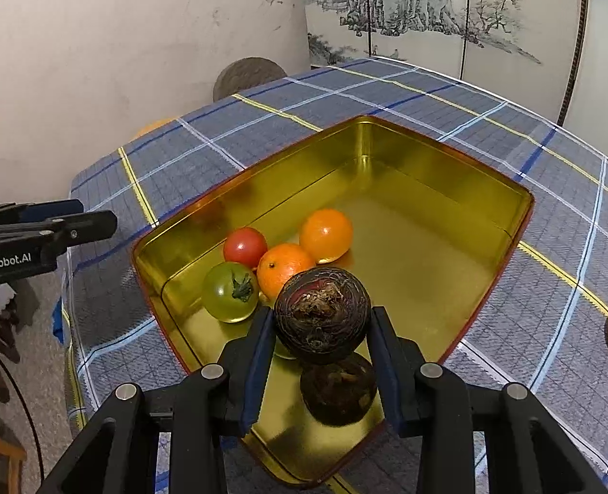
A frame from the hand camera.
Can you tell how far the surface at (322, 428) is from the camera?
About 13.6 centimeters.

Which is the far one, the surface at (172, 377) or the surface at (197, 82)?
the surface at (197, 82)

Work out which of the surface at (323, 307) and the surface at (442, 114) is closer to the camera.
Closer: the surface at (323, 307)

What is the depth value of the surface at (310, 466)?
Depth: 12.2 centimeters.

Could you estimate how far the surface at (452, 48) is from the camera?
Estimated at 82.1 centimeters.

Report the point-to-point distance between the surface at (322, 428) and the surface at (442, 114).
39.5 centimeters or so.

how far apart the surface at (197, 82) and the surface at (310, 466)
Somewhere around 166.2 centimeters.

